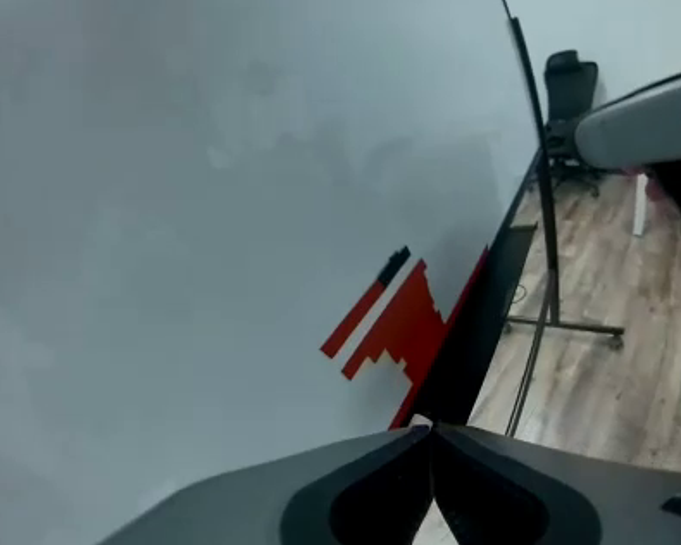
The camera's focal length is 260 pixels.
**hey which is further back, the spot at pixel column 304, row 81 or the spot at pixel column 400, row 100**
The spot at pixel column 400, row 100

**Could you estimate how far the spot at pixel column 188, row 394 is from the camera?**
Approx. 3.7 inches

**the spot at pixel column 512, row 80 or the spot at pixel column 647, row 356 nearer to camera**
The spot at pixel column 512, row 80

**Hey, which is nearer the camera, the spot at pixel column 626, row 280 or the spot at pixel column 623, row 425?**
The spot at pixel column 623, row 425

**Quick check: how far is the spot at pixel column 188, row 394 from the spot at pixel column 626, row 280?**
Approx. 66.1 inches

